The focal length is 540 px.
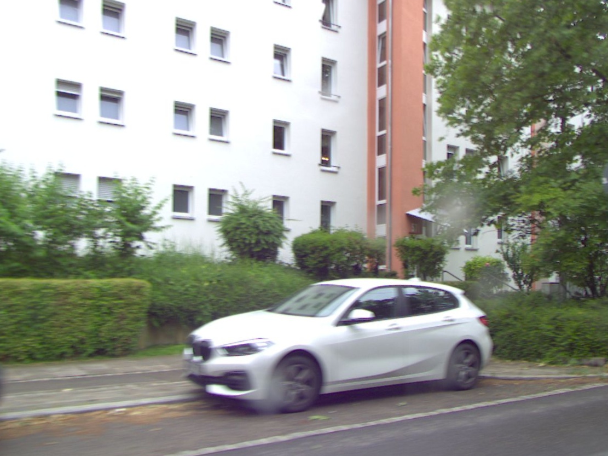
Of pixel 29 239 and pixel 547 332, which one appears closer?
pixel 547 332

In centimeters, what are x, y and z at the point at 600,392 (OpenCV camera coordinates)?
(364, 195, 672)

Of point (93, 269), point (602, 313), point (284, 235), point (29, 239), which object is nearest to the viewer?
point (602, 313)

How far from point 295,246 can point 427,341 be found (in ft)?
31.6

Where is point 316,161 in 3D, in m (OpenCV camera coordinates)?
(0.42, -2.40, 20.75)

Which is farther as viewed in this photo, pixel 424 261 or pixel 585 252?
pixel 424 261

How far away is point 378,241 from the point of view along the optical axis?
53.2ft

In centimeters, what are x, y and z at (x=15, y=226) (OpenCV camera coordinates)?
(-565, -3, 1030)

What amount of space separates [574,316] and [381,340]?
4.62 m

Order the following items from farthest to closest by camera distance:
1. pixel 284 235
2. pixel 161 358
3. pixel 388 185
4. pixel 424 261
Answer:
pixel 388 185
pixel 424 261
pixel 284 235
pixel 161 358

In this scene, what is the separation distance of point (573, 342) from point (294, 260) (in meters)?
8.69

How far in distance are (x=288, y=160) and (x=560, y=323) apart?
1250 centimetres

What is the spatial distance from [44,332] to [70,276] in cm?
115

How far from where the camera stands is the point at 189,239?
58.2ft

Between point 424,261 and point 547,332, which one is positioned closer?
point 547,332

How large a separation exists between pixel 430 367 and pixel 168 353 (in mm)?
5948

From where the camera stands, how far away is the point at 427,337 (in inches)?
273

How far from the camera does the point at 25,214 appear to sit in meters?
10.9

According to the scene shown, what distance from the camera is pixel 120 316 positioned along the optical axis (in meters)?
11.0

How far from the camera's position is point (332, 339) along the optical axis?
6134 millimetres

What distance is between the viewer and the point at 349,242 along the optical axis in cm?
1588

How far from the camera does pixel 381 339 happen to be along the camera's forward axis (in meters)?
6.50

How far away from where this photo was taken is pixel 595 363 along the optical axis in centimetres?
823
